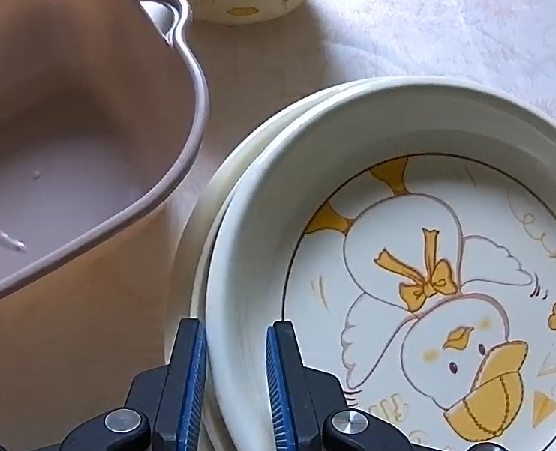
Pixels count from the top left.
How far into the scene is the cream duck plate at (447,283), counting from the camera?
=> 0.153 metres
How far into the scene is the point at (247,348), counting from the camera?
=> 0.123 metres
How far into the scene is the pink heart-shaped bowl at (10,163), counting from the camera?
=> 0.194 metres
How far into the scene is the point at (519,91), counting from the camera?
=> 0.240 metres
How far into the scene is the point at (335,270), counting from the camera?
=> 0.148 metres
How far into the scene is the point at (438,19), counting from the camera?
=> 0.256 metres
